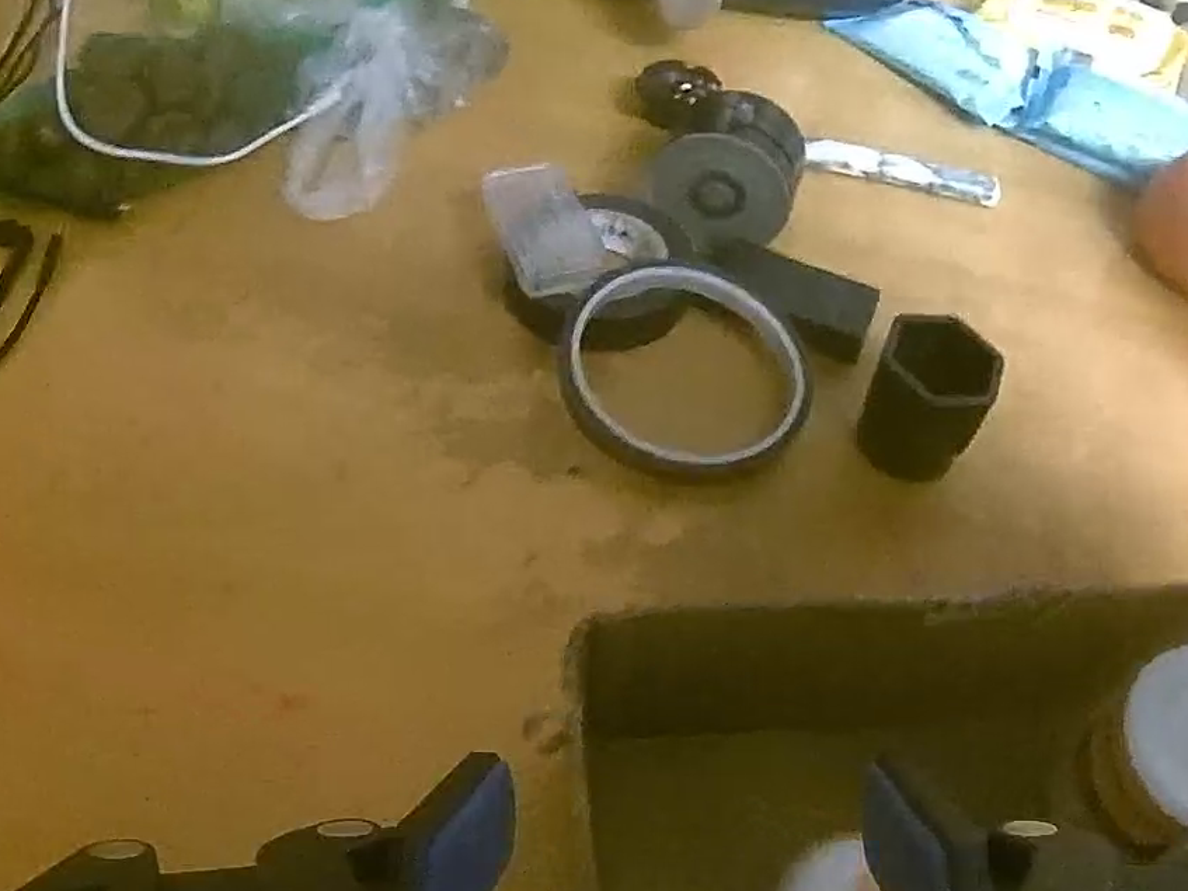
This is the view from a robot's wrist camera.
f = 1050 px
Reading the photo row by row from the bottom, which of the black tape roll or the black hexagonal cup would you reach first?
the black hexagonal cup
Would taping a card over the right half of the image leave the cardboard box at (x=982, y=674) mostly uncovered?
no
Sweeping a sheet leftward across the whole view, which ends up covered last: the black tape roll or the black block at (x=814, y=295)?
the black tape roll
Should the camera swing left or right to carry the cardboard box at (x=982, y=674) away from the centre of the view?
left
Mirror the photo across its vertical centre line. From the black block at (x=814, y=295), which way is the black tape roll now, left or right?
right
